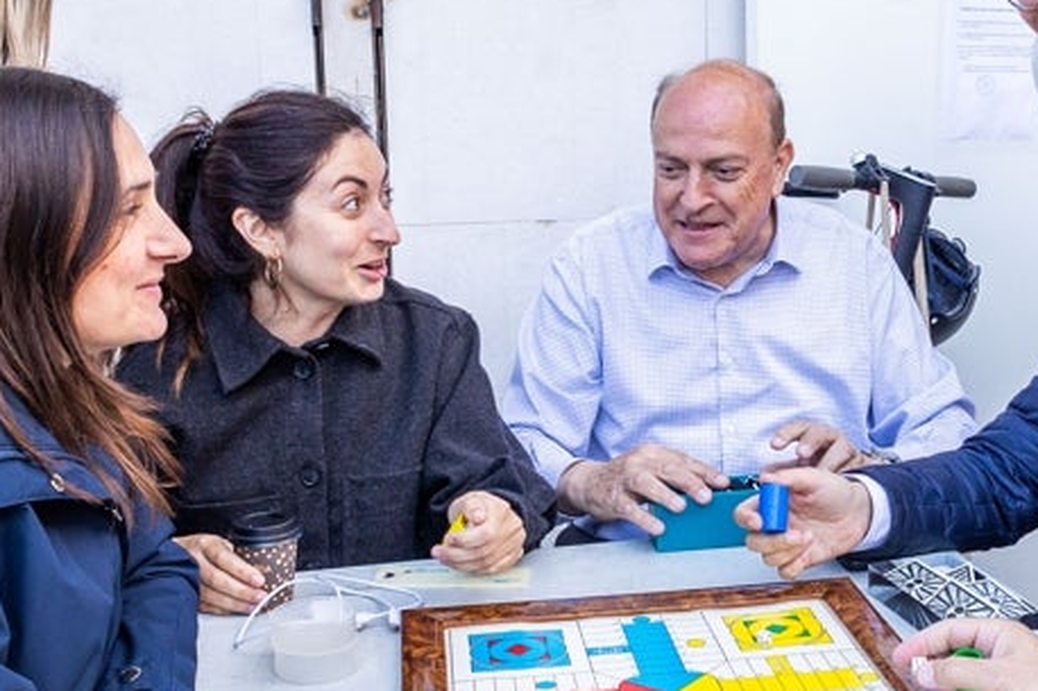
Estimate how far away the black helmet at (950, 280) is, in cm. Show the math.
Opposite edges: (936, 228), (942, 342)
Real size ~ 24.1 cm
Size in the image = sqrt((942 - 936)**2 + (342 - 228)**2) = 114 px
Focal length ~ 1480 px
Distance from the camera = focal length * real size / size in the image = 1480 * 24.1 / 114 = 312.9 cm
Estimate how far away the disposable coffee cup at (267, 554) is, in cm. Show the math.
Opposite edges: (266, 502), (266, 611)
Real size ~ 13.5 cm
Size in the image = 611 - 502 = 109 px
Distance from the camera = focal length * real size / size in the image = 1480 * 13.5 / 109 = 183.3 cm
